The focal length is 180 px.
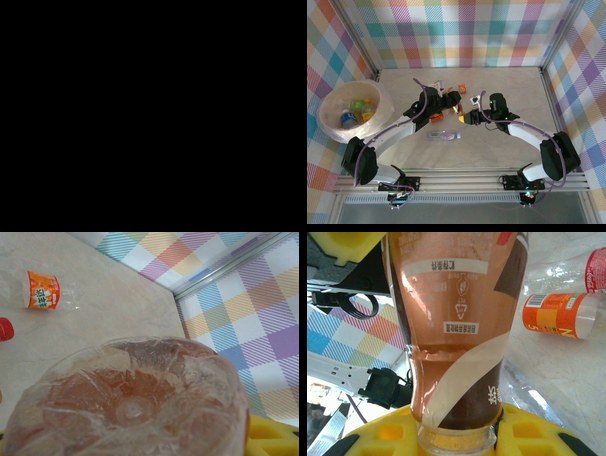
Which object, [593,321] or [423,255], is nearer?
[423,255]

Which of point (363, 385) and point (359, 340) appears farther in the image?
point (359, 340)

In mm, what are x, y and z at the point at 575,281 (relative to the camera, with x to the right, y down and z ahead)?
(200, -104, 301)

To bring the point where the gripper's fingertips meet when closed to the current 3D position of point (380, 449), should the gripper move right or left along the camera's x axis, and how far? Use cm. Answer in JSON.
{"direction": "left", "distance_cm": 2.5}

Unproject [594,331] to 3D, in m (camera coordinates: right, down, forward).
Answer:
(0.189, -0.018, 0.244)

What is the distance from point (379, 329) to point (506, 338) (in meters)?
0.69

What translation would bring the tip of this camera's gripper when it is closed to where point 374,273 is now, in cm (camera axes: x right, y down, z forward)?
(-4.4, -7.3, 0.4)

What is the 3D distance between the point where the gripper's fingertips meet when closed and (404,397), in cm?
39.1

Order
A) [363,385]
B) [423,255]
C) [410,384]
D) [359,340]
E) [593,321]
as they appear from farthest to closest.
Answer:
[359,340], [410,384], [363,385], [593,321], [423,255]

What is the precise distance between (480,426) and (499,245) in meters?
0.06

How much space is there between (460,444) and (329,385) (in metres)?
0.42

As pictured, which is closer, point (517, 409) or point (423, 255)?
point (423, 255)

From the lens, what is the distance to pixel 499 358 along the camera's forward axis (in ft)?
0.23

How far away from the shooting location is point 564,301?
9.10 inches

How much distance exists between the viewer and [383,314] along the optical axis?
0.67 metres

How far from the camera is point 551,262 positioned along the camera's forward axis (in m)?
0.36

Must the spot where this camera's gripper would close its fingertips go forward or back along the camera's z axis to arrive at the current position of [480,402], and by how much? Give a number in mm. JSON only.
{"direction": "back", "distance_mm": 27}

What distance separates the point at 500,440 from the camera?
6.0 cm

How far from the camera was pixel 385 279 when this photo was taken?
10.2 cm

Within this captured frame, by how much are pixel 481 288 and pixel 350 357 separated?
2.559 feet

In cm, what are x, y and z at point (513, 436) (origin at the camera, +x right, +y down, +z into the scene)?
(2.0, 3.1, 6.1)

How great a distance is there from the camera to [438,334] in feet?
0.20

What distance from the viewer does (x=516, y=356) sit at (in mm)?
321

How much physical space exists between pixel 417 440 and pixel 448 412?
1.4 centimetres

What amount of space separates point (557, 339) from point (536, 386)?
79 mm

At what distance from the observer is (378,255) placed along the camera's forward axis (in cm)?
9.6

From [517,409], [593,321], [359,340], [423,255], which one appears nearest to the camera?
[423,255]
